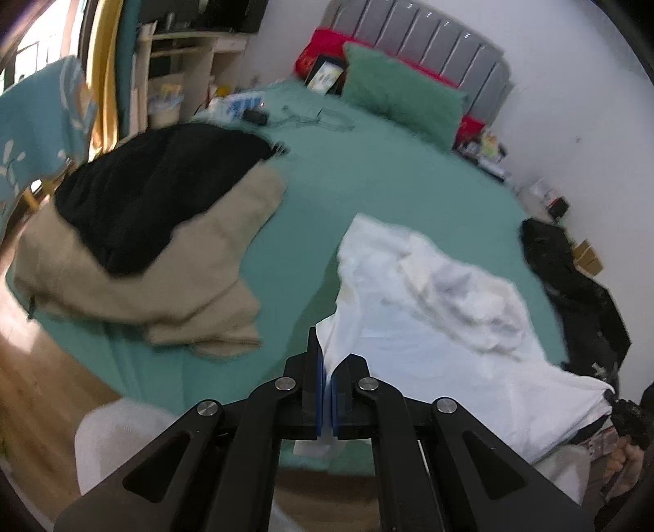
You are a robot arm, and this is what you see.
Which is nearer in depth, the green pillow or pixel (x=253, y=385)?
pixel (x=253, y=385)
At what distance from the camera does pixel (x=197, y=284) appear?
207 millimetres
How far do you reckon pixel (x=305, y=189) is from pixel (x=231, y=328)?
300 millimetres
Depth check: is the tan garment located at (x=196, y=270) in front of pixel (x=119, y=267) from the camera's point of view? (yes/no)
no
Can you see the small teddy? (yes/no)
no
